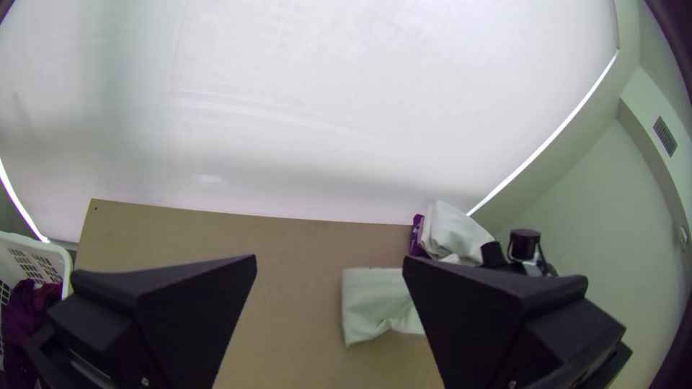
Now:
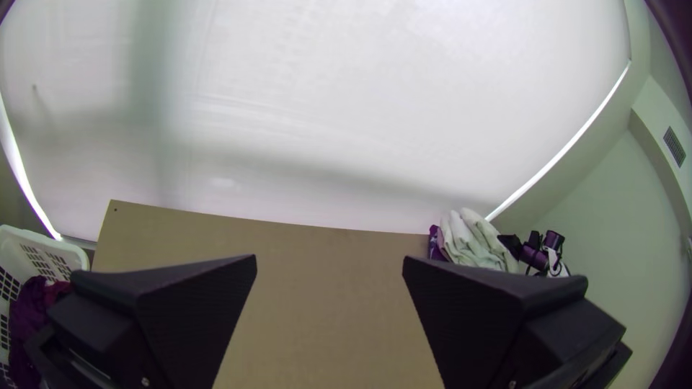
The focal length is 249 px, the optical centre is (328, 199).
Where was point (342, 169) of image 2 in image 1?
[320, 163]
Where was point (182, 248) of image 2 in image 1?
[163, 245]
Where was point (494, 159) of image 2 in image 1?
[476, 150]
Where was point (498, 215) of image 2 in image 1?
[479, 208]
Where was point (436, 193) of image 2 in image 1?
[418, 185]
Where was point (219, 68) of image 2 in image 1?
[194, 65]
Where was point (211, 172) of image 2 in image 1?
[191, 169]
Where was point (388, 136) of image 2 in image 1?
[366, 128]
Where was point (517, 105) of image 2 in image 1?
[499, 96]
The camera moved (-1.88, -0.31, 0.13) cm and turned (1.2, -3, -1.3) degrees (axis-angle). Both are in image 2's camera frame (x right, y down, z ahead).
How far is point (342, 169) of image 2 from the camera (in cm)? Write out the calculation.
Same point in image 1: (320, 163)
Lens distortion: small
Without the rotation = (320, 163) rotated by (-1.2, 3, 1.3) degrees = (334, 168)
Shift in x = 334 - 342 = -8 px, too small to triangulate
Estimated depth ≈ 58.1 cm
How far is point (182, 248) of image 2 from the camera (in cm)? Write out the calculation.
Same point in image 1: (163, 245)
Lens distortion: too large to triangulate
Estimated depth ≈ 44.3 cm
